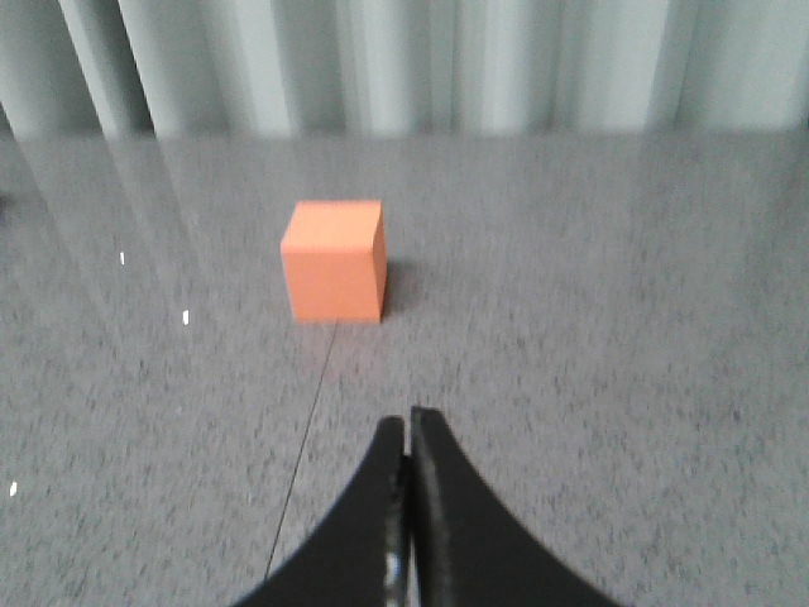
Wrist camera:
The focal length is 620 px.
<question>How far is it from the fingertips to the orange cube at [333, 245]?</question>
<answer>28.7cm</answer>
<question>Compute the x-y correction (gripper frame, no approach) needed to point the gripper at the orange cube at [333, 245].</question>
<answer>left 4.8cm / down 4.2cm</answer>
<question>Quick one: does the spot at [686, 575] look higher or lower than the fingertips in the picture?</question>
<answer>lower</answer>
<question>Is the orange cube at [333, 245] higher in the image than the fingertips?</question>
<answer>yes</answer>
